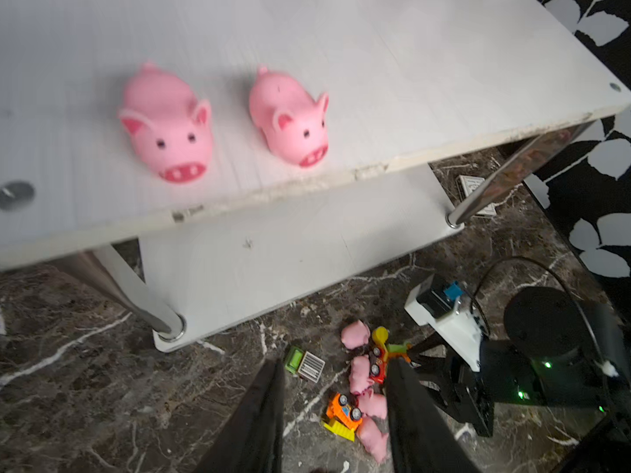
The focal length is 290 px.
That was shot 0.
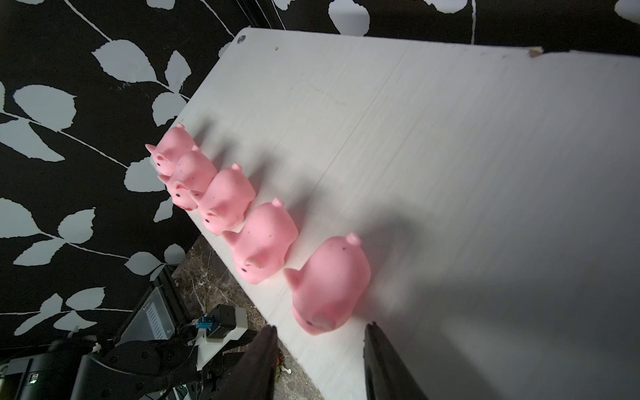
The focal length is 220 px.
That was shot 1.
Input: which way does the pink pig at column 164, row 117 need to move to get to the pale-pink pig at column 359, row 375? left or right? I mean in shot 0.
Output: Right
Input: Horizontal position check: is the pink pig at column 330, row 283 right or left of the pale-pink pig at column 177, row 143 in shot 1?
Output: Right
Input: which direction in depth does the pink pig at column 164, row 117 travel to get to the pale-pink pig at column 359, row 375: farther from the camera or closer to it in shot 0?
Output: Farther
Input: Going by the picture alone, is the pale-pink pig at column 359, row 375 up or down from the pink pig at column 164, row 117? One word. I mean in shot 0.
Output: Down
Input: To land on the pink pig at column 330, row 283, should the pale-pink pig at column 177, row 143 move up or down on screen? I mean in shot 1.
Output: Down
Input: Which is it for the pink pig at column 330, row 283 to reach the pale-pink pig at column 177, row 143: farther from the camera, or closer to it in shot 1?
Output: Farther
